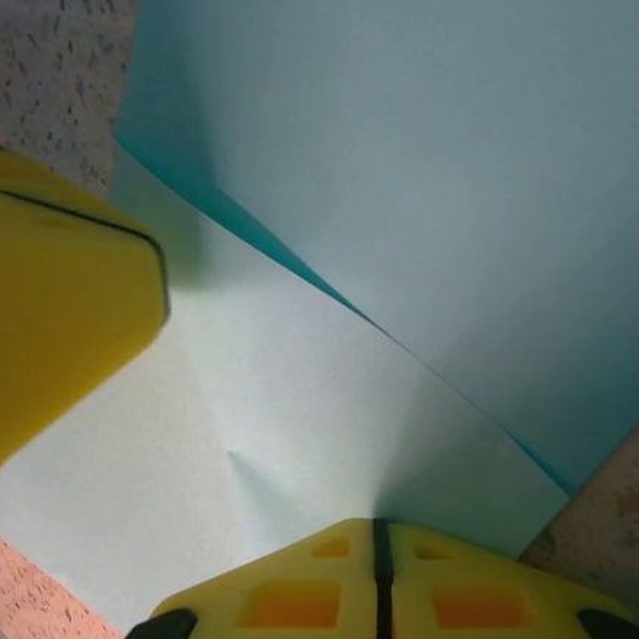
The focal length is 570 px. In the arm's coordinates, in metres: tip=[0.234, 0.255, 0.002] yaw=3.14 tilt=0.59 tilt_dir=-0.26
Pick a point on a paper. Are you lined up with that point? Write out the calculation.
Paper: pixel (494, 171)
Spot straight below the gripper: (386, 548)
Error right in the image: about 0.016 m
Error up in the image: about 0.059 m
Image right, in the arm's axes = (cos(yaw), sin(yaw)) = (cos(3.14), sin(3.14)) = (-1.000, 0.002)
Image up, in the arm's axes = (-sin(yaw), cos(yaw)) = (-0.002, -1.000)
Move = error right * image right + error up * image up = 0.016 * (-1.000, 0.002) + 0.059 * (-0.002, -1.000) = (-0.016, -0.059) m
New position = tip + move = (0.234, 0.255) + (-0.016, -0.059) = (0.218, 0.196) m
Length of the move = sqrt((-0.016)^2 + (-0.059)^2) = 0.061 m
Lined up (within 0.02 m)? 0.061 >= 0.02, so no
